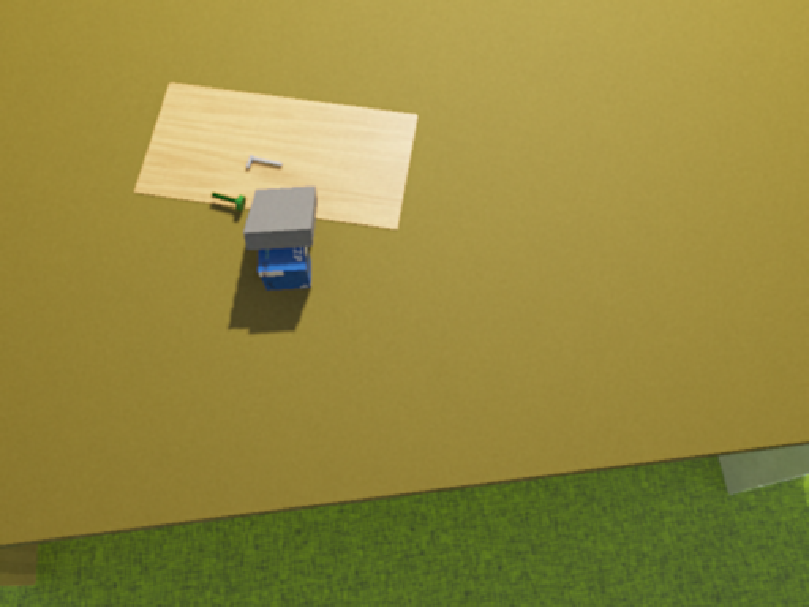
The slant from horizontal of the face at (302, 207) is 36°.
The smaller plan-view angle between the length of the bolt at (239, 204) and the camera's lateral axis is 17°.
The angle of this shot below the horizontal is 69°.
